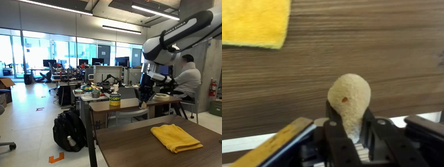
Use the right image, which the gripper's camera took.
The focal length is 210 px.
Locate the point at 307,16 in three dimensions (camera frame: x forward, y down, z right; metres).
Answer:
(0.267, -0.084, -0.033)

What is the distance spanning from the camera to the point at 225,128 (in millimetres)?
277

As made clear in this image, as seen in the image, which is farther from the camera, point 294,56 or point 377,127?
point 294,56

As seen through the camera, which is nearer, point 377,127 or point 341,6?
point 377,127

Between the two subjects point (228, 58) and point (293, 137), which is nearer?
point (293, 137)

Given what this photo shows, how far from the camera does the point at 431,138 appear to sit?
4.76 inches

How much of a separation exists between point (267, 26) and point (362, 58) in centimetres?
13.6

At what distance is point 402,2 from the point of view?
297mm

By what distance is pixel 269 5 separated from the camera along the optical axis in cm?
24.1

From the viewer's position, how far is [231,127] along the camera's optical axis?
27.9 centimetres

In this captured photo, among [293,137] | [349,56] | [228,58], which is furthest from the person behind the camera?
[349,56]

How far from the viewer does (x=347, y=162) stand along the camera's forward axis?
0.09 metres

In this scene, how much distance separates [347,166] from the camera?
3.38 inches

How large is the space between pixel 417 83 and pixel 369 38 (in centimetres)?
11.2

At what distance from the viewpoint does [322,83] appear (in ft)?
0.98

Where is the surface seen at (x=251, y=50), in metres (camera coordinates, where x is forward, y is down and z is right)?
(0.258, -0.041, -0.102)

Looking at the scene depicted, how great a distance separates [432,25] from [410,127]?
23.8cm

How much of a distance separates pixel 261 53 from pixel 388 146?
21.1 centimetres

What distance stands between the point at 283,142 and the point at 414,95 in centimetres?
28.9

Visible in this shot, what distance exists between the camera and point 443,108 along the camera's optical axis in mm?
376

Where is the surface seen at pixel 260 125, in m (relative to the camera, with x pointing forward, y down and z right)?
(0.290, 0.060, -0.103)

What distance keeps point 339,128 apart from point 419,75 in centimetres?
25.5

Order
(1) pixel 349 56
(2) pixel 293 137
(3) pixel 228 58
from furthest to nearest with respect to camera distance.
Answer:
(1) pixel 349 56, (3) pixel 228 58, (2) pixel 293 137
